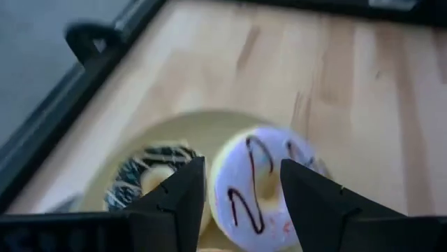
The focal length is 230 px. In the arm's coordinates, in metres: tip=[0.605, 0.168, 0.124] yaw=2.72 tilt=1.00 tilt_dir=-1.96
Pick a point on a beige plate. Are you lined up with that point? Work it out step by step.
Beige plate: pixel (189, 129)
Going straight down, the gripper lands at: (246, 196)
Offset right in the image ≈ -0.043 m
Offset up in the image ≈ 0.063 m
Image right, in the arm's axes = (cos(yaw), sin(yaw)) = (cos(2.72), sin(2.72)) = (-0.912, 0.409)
Image up, in the arm's axes = (-sin(yaw), cos(yaw)) = (-0.409, -0.912)
Move = offset right × image right + offset up × image up = -0.043 × (-0.912, 0.409) + 0.063 × (-0.409, -0.912) = (0.013, -0.075) m
Goal = tip + move = (0.605, 0.168) + (0.013, -0.075) = (0.618, 0.093) m
Distance to move = √(0.013² + (-0.075)²) = 0.076 m
Lined up (within 0.02 m)? 0.076 ≥ 0.02, so no
